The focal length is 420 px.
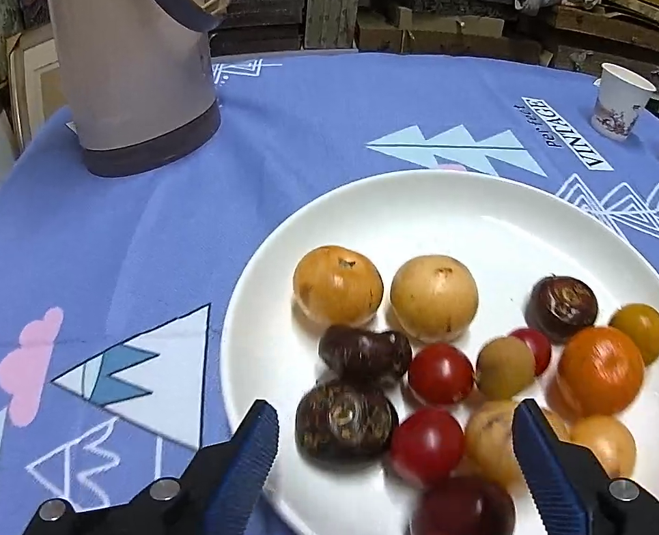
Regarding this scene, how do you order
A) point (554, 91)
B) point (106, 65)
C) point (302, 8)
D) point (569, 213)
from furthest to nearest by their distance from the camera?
point (302, 8) > point (554, 91) > point (106, 65) > point (569, 213)

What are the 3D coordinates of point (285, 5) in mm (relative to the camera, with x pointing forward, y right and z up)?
(1120, -168, 813)

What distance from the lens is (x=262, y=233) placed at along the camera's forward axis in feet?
0.95

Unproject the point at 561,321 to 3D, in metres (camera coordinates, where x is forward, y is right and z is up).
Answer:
(0.196, 0.121, -0.028)

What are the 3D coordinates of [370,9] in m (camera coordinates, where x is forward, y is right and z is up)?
(1.406, 0.119, 1.002)

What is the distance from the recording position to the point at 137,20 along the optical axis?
27.3 centimetres

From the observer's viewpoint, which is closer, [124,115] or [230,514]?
[230,514]

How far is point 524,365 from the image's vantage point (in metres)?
0.16

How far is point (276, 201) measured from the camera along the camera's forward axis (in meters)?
0.32

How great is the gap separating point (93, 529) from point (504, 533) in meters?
0.13

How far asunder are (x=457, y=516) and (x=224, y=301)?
0.18 m

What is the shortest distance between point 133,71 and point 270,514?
34.1cm

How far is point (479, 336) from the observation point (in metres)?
0.21

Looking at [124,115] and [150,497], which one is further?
[124,115]

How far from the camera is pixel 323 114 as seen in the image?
1.370 feet

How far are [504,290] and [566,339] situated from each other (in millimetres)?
51

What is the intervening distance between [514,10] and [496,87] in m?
0.93

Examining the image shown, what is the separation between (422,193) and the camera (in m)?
0.27

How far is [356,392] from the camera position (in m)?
0.17

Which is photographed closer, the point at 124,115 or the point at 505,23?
the point at 124,115

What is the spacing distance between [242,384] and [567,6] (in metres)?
1.41

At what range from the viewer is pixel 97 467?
0.17 meters

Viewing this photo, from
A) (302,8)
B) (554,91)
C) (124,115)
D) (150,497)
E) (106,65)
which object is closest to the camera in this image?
(150,497)
